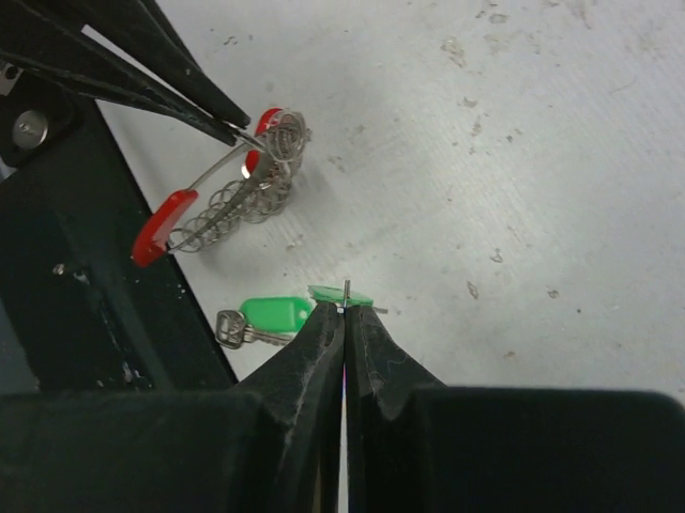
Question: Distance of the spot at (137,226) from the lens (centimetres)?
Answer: 32.7 cm

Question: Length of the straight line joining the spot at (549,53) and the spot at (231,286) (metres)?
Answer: 0.244 m

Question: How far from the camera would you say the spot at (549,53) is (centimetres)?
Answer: 27.1 cm

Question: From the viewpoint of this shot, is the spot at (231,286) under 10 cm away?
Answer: No

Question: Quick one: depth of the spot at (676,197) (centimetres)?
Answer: 24.9 cm

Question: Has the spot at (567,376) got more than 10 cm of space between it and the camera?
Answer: Yes

